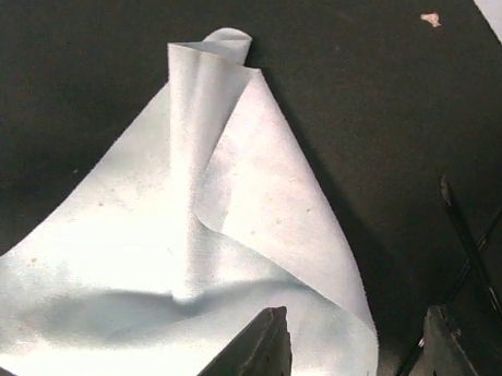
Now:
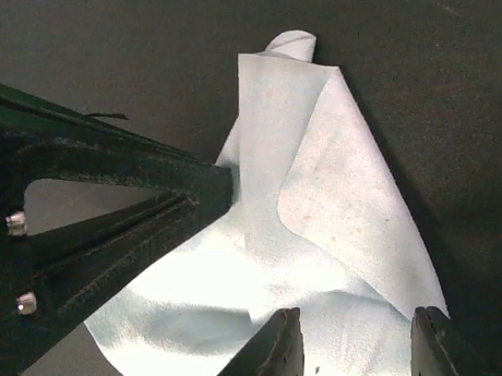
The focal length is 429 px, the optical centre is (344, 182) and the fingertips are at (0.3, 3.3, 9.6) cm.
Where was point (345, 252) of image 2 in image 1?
[266, 244]
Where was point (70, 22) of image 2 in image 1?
out of view
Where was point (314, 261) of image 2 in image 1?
[234, 253]
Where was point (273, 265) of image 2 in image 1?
[192, 259]
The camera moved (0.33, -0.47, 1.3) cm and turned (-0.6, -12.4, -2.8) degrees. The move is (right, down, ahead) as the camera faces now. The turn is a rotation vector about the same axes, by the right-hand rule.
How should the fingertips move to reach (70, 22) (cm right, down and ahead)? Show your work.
In image 1: out of view, so can't triangulate
Estimated depth ~ 18.5 cm
Right of the camera ~ -12.0 cm
Down from the camera ~ -7.0 cm
Offset = (right, down, depth) - fingertips = (-12.0, -7.0, 18.5) - (0.3, 3.3, 9.6) = (-12.3, -10.3, 8.9) cm
Between the fingers? no
